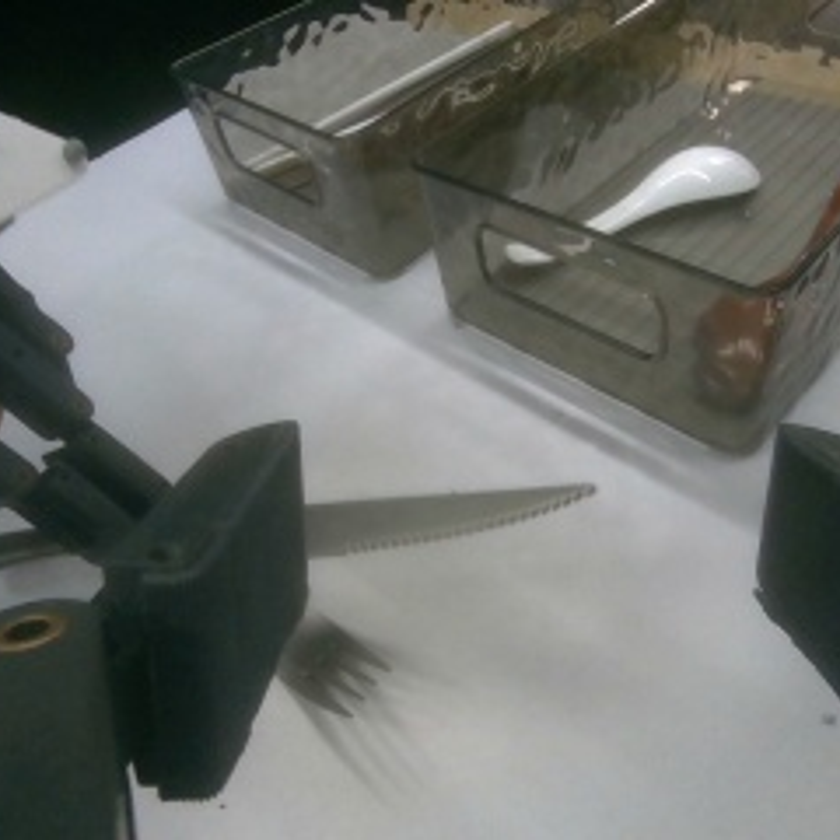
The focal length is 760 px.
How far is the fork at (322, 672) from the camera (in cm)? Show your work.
Real size ≈ 2.2 cm
Opposite edges: (304, 697), (348, 638)
Size in the image = √((348 − 304)² + (697 − 638)²) = 74 px
Distance from the camera = focal length × real size ÷ size in the image = 760 × 2.2 ÷ 74 = 22.6 cm
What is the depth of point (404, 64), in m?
0.50
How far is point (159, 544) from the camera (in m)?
0.07
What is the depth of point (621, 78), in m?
0.36
